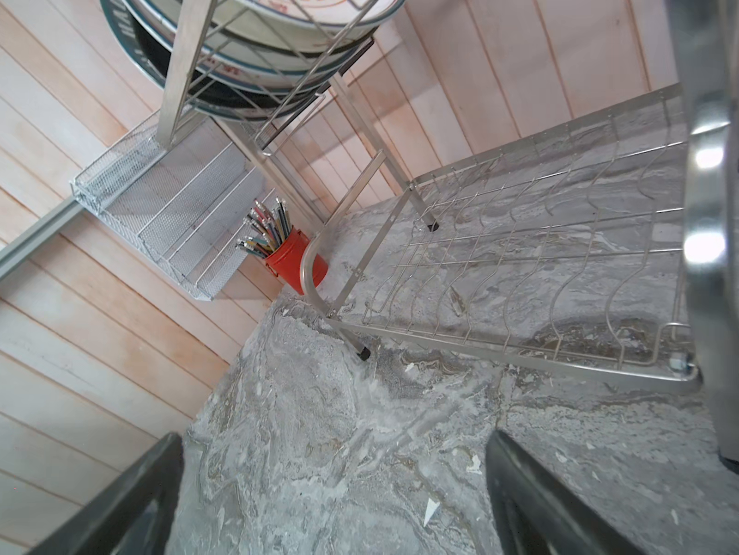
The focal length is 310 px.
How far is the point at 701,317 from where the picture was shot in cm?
14.0

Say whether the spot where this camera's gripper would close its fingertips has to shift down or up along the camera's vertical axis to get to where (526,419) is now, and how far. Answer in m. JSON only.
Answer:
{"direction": "down", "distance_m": 0.056}

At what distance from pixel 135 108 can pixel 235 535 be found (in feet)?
2.59

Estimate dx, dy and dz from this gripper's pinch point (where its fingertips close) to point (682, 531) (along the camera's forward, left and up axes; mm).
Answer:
(94, -176, -76)

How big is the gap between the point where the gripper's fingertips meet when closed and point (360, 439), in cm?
27.1

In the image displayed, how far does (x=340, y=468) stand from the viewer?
1.082ft

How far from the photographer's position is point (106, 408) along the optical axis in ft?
1.88

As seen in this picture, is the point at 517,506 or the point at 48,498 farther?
the point at 48,498

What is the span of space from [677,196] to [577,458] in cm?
24.1

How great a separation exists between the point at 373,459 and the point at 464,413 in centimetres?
10.1

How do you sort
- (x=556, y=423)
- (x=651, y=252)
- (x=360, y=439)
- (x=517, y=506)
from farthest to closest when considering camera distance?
(x=360, y=439)
(x=651, y=252)
(x=556, y=423)
(x=517, y=506)

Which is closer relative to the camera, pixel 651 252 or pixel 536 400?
pixel 536 400

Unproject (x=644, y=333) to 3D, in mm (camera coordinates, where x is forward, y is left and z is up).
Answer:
(259, -202, -39)

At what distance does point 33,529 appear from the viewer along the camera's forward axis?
0.50 m

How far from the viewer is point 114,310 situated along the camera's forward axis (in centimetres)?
59.1

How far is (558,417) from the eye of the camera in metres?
0.25

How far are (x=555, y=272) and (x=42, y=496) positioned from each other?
89.0cm

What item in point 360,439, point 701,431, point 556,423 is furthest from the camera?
point 360,439

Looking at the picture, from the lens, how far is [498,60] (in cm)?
47.1

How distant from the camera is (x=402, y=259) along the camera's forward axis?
0.52m

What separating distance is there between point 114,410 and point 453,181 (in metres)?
0.80

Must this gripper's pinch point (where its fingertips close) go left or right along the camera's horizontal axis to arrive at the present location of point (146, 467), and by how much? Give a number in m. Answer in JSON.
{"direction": "left", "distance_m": 0.039}

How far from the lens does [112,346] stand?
23.12 inches

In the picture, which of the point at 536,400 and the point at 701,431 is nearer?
the point at 701,431

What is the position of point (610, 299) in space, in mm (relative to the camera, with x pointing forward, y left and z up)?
(288, -199, -17)

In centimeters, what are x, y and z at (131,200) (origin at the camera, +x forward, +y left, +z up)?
(55.5, 46.9, 14.2)

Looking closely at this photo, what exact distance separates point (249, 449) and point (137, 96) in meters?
0.73
